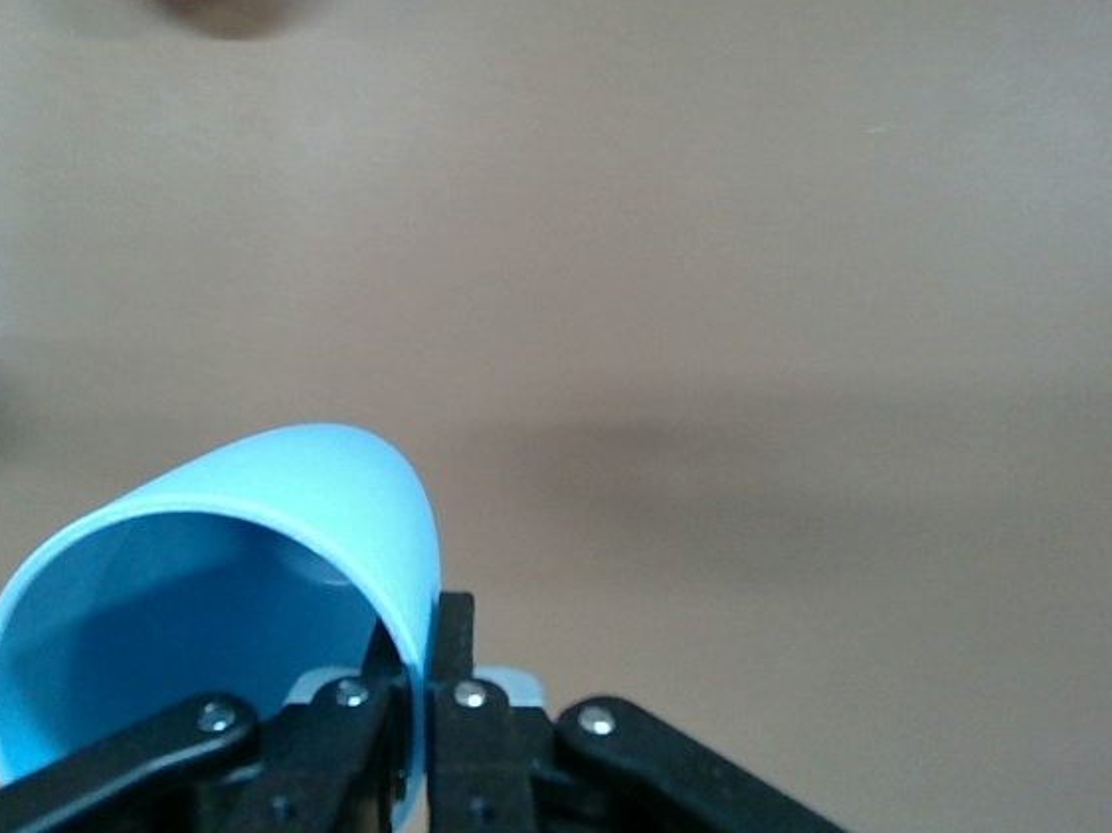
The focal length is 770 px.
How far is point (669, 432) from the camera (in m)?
0.421
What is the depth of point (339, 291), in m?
0.416
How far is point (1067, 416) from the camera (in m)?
0.414
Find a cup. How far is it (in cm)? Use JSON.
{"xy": [244, 574], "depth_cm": 21.5}
